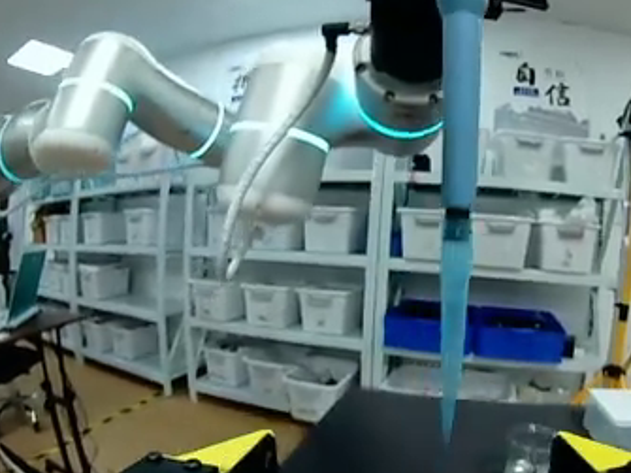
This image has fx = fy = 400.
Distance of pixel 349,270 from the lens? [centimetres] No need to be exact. Around 237 centimetres.
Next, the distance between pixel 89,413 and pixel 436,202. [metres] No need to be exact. Somewhere around 2.46 metres.
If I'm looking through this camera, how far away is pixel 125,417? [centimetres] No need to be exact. 201 centimetres.
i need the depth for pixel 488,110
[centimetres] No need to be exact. It's 218 centimetres away.
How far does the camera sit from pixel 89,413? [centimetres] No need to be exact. 200 centimetres.
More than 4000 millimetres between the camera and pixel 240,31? nope
